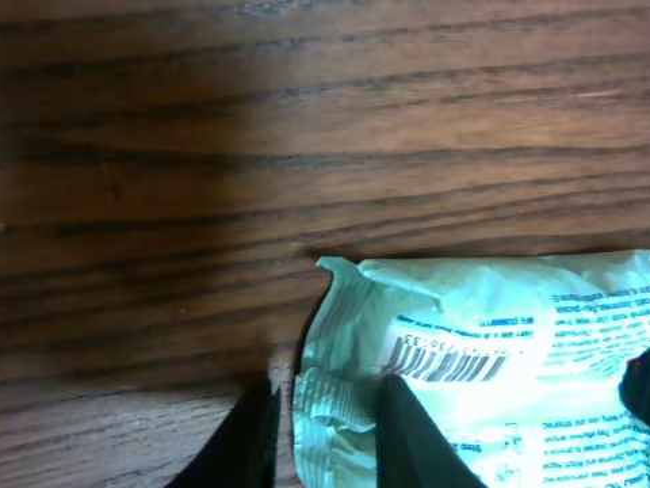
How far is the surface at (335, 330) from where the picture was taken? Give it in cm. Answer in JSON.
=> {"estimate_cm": 9.5}
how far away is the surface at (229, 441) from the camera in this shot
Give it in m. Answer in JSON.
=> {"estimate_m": 0.066}
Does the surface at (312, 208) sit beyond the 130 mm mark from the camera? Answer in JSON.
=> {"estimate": false}
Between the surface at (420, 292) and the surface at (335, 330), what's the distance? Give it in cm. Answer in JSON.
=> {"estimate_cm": 2.0}
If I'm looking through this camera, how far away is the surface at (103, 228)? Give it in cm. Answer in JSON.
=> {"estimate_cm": 7.7}
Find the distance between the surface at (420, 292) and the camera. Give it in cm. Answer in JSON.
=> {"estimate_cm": 9.2}
